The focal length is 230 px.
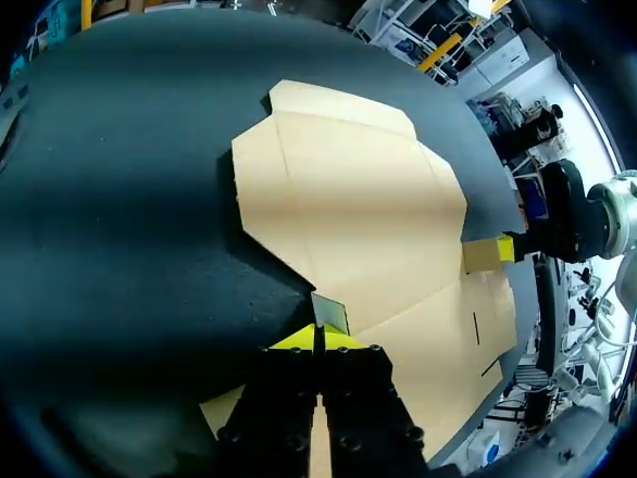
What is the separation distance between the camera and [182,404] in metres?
0.085

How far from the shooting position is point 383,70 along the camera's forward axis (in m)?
0.295

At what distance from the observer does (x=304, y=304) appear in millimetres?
135

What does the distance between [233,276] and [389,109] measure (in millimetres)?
259

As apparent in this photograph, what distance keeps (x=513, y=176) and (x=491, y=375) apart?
3.939 meters

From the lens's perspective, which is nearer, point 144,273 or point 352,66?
point 144,273

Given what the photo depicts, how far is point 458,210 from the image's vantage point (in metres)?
0.247

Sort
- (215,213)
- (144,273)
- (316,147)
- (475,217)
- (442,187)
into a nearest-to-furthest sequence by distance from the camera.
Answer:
(144,273), (215,213), (316,147), (442,187), (475,217)

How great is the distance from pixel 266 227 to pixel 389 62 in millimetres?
418

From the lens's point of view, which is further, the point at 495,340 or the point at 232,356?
the point at 495,340

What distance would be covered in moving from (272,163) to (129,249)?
106mm

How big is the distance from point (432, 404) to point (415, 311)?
100 millimetres

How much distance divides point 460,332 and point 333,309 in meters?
0.170

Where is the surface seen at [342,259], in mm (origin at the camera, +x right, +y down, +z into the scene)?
(16, 13, 154)

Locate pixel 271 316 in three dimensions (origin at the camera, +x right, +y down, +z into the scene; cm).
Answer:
(-2.7, 4.4, 12.5)

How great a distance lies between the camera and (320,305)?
128 mm

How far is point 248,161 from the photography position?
13.8cm

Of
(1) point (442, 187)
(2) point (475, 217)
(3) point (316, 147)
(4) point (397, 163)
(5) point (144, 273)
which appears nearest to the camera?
(5) point (144, 273)

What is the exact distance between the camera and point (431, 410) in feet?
0.496

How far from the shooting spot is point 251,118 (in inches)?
6.16

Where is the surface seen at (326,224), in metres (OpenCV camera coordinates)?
(0.005, -0.010, 0.155)

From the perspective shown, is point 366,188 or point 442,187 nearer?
point 366,188

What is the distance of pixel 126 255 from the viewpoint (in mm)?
96
